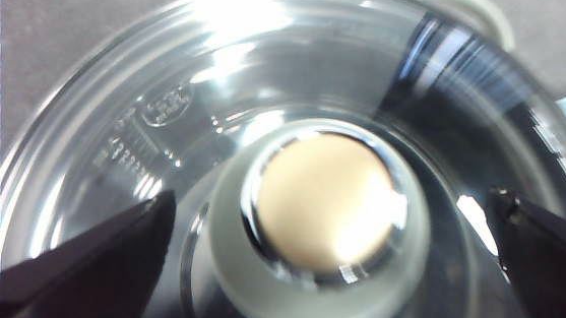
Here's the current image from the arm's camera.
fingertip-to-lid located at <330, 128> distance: 2 centimetres.
